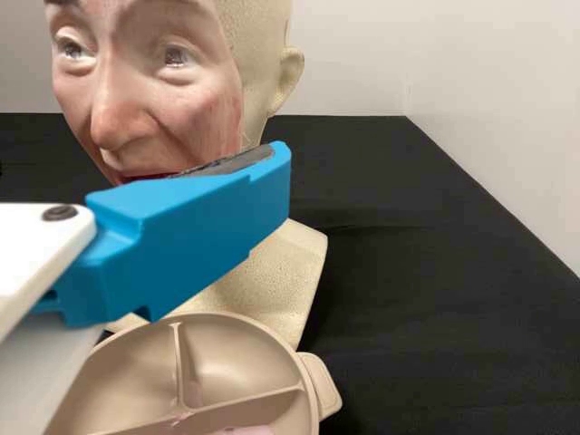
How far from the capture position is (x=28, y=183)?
65.1 centimetres

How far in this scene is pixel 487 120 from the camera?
0.632 m

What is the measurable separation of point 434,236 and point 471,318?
145 mm

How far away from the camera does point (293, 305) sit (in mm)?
345

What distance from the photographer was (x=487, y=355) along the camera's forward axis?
0.353 metres

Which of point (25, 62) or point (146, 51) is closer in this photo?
point (146, 51)

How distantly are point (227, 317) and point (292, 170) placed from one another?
0.407 meters

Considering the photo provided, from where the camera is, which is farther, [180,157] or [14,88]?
[14,88]

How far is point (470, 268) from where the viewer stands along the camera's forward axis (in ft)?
1.500

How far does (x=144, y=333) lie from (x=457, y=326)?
0.286 meters

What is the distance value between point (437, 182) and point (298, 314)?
41.3 cm

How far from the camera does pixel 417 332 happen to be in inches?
14.75

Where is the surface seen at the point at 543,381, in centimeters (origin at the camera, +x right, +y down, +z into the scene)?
(20.6, 14.2, 33.0)

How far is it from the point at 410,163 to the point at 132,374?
57.7 cm

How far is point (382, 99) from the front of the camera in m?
0.971

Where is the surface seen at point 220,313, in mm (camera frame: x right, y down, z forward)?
(-63, 85, 326)

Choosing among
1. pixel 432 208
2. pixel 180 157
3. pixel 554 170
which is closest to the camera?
pixel 180 157

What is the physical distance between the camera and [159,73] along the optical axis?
0.215m

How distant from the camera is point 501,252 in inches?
19.07

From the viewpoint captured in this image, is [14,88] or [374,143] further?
[14,88]

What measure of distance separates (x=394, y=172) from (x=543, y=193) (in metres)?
0.235

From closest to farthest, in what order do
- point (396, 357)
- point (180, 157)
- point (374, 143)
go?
point (180, 157) < point (396, 357) < point (374, 143)

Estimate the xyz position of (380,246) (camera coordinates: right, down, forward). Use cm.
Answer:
(10.7, 4.4, 49.5)
